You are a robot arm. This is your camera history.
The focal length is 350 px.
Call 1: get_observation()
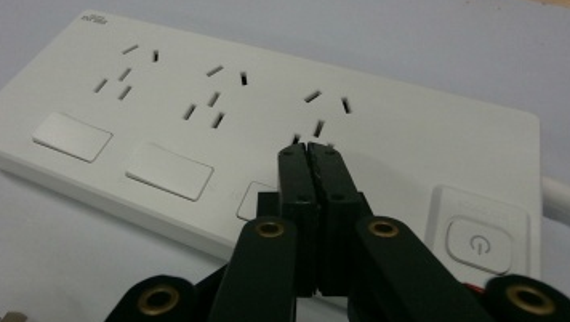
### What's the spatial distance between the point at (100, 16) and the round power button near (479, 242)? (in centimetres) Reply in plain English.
Straight-line distance, the point at (100, 16) to the round power button near (479, 242): 19.0 centimetres.

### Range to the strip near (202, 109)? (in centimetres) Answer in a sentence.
The distance from the camera to the strip near (202, 109) is 13.6 centimetres.

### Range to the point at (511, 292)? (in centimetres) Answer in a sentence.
The range from the camera to the point at (511, 292) is 5.7 centimetres.

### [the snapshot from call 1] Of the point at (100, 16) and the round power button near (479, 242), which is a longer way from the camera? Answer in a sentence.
Comparing the point at (100, 16) with the round power button near (479, 242), the object at greater depth is the point at (100, 16).

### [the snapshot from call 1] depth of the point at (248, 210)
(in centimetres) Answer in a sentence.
Along the camera's viewing axis, the point at (248, 210) is 11.3 centimetres out.

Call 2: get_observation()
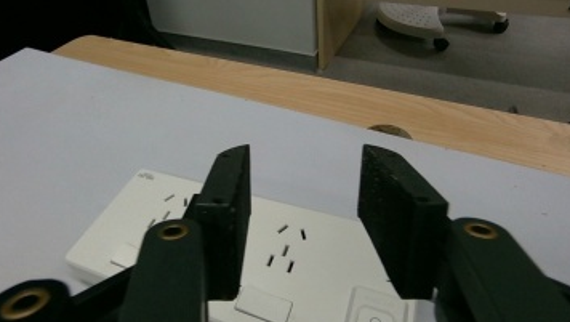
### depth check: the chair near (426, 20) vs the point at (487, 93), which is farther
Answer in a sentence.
Given the chair near (426, 20) and the point at (487, 93), the farther one from the lens is the chair near (426, 20).

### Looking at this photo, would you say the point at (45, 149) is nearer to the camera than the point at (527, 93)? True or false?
true

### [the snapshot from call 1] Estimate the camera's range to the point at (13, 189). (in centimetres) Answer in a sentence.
The distance from the camera to the point at (13, 189) is 14.8 centimetres.

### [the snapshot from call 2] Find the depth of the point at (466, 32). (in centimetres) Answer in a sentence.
The scene depth at the point at (466, 32) is 173.1 centimetres.

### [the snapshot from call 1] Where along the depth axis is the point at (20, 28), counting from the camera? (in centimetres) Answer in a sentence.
The z-distance from the camera to the point at (20, 28) is 20.6 centimetres.

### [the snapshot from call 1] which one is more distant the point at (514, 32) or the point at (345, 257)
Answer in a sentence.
Between the point at (514, 32) and the point at (345, 257), the object deeper in the scene is the point at (514, 32).

